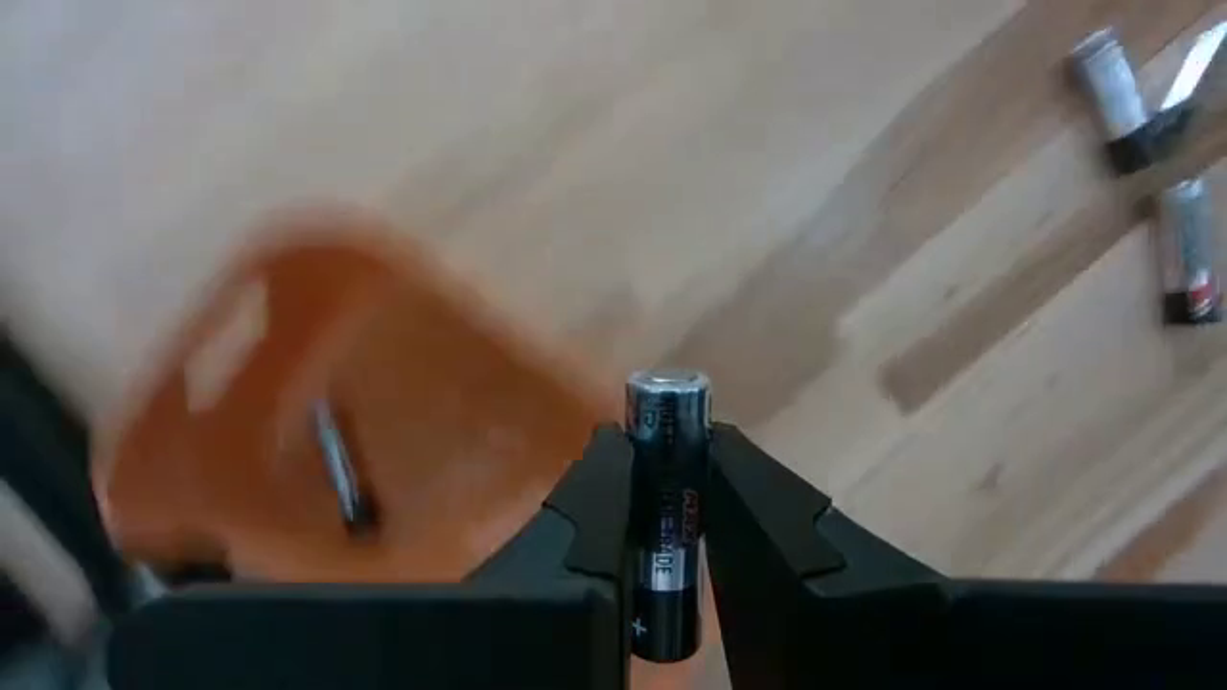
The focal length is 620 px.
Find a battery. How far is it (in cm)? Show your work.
Pixel: (1185, 213)
Opposite edges: (1185, 181), (1193, 322)
Apparent size = √((1193 - 1185)² + (322 - 181)²) = 141 px
Actual size ≈ 5.3 cm
Depth = focal length · actual size / apparent size = 620 · 5.3 / 141 = 23.3 cm
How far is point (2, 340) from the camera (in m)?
0.214
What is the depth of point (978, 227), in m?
0.227
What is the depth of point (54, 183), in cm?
21.4
